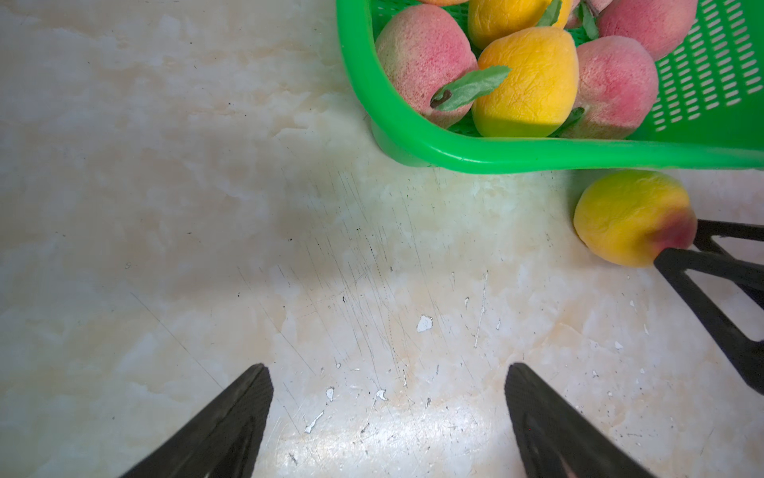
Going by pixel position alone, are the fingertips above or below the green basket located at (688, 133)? In the photo, the fingertips are below the green basket located at (688, 133).
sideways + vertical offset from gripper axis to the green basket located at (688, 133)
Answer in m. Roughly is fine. To center the green basket located at (688, 133) on the tool axis, the gripper moves 0.30 m to the right and 0.05 m up.
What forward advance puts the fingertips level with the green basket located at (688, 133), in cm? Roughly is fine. The remaining forward travel before the fingers are even with the green basket located at (688, 133) is 21 cm.
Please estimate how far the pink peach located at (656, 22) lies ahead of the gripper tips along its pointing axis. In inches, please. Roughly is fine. Counting only the direction the gripper points, the pink peach located at (656, 22) is ahead of the jaw tips by 9 in.
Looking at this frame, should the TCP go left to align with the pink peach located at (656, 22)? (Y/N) N
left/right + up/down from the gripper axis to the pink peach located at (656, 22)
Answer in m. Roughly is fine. To line the gripper up with the pink peach located at (656, 22) in its own frame, it should move 0.24 m to the right and 0.14 m up.
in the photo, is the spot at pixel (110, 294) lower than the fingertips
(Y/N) N.
